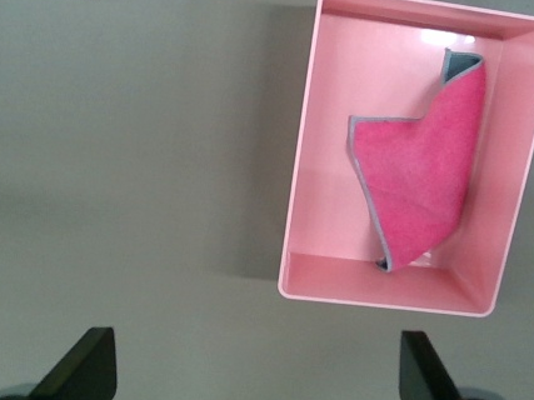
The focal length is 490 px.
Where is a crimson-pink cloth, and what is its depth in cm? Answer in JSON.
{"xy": [412, 163], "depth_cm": 58.3}
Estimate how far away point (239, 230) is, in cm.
60.2
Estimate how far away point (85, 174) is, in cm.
57.6
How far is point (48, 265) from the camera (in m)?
0.599
